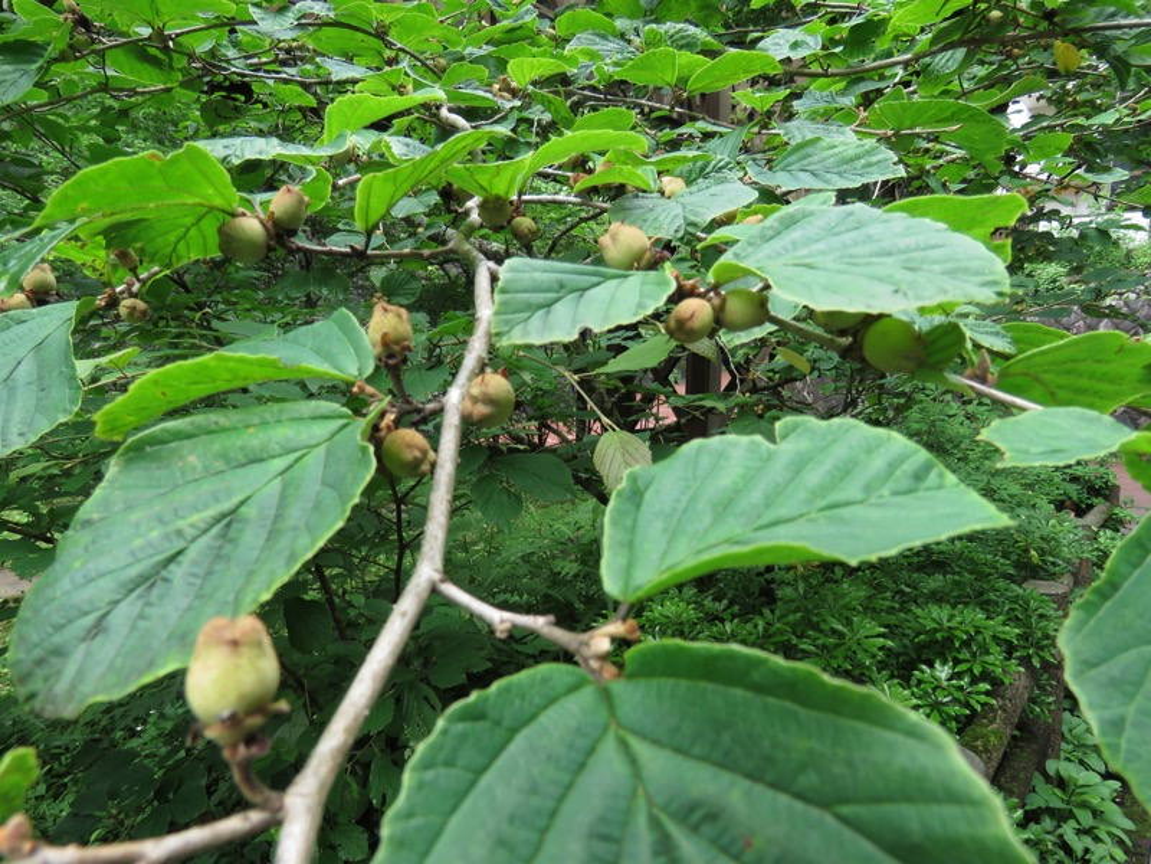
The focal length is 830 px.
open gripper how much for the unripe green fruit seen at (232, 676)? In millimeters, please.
11
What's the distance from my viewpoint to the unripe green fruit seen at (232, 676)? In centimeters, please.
10.3
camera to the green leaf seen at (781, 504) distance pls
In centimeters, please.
13.2
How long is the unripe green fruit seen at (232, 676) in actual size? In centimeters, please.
1.7
